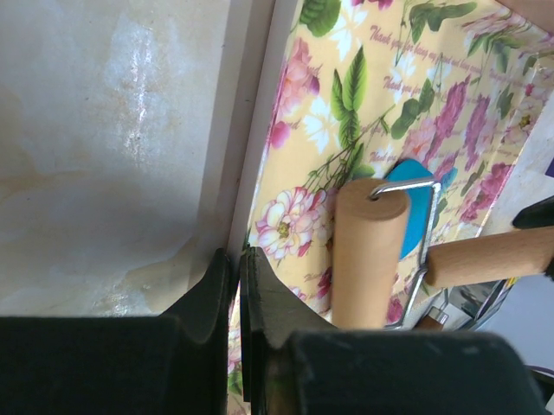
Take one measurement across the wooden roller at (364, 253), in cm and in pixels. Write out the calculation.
True span ≈ 3.0 cm
Edge pixels: (333, 252), (399, 256)
Span in the image = √((399 - 333)² + (256 - 252)²) = 66 px
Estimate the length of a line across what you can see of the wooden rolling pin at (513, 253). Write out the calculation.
True span ≈ 2.3 cm
Edge pixels: (510, 231), (517, 276)
Span in the image = √((517 - 510)² + (276 - 231)²) = 46 px
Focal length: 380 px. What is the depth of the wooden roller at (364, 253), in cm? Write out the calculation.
Distance = focal length × true span / span in the image = 380 × 3.0 / 66 = 17.3 cm
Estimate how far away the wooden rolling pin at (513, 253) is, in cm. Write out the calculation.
Distance = focal length × true span / span in the image = 380 × 2.3 / 46 = 19.0 cm
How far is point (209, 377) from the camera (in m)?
0.05
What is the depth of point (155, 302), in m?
0.14
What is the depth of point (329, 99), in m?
0.15
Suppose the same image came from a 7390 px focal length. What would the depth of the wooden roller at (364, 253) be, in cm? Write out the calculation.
Distance = focal length × true span / span in the image = 7390 × 3.0 / 66 = 335.9 cm
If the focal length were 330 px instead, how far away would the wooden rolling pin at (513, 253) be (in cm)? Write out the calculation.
Distance = focal length × true span / span in the image = 330 × 2.3 / 46 = 16.5 cm
